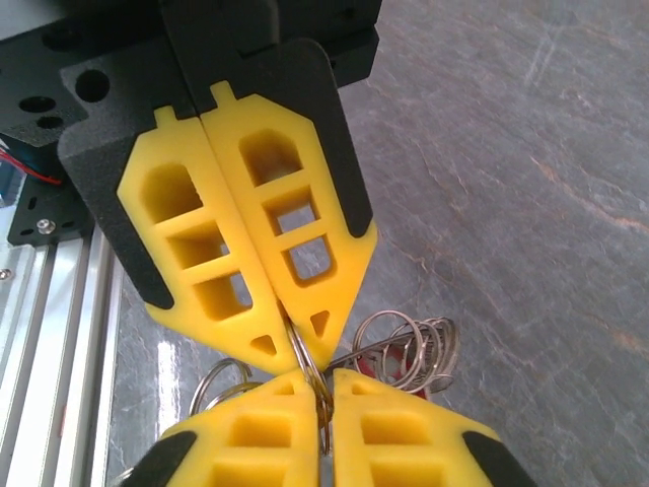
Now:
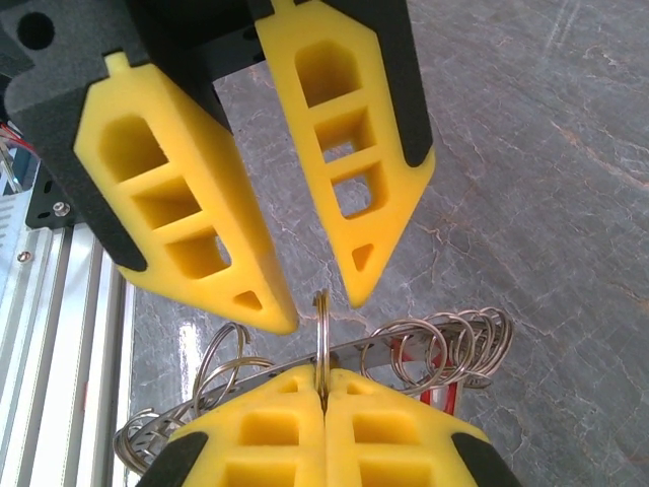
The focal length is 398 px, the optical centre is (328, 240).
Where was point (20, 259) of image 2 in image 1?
[1, 277]
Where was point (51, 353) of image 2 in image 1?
[28, 376]
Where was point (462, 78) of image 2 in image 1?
[448, 112]
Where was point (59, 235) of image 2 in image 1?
[42, 253]
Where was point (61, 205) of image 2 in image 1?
[46, 222]
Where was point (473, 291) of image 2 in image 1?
[456, 320]
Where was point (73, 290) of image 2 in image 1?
[55, 308]
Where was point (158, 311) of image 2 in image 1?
[143, 334]
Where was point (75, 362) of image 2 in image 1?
[53, 386]
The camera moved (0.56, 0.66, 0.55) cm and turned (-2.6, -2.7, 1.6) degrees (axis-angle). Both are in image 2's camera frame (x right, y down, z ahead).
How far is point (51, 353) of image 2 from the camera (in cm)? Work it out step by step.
Same point in image 1: (28, 376)
Lens distortion: small
Without the rotation = (28, 376) rotated by (2.6, 2.7, -1.6) degrees = (64, 360)
Parallax in x = 64 - 51 = 13 px
Pixels from centre = 64 - 328 = -264 px
Depth = (focal length * move right - pixels from centre * move ahead) / parallax = (398 * 0.56 - (-264) * 0.55) / 13 = (222.88 - (-145.2)) / 13 = 368.08 / 13 = 28.3 cm
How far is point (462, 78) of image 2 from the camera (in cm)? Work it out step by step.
Same point in image 1: (448, 112)
Lens distortion: small
Without the rotation = (448, 112) rotated by (2.6, 2.7, -1.6) degrees = (467, 86)
Parallax in y = 86 - 78 = 8 px, too small to triangulate
Estimated depth ≈ 41.0 cm
